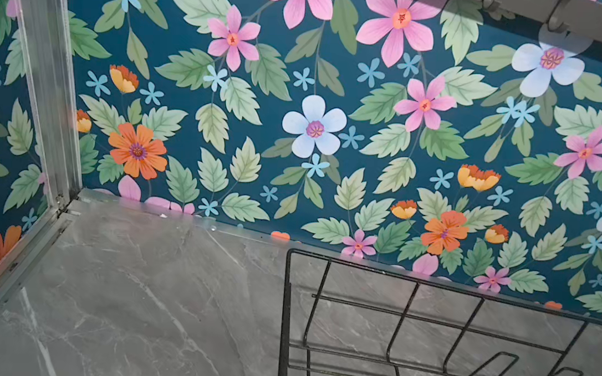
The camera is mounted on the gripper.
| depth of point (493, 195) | 568 millimetres. |
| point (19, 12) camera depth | 428 millimetres. |
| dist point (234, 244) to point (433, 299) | 320 millimetres. |
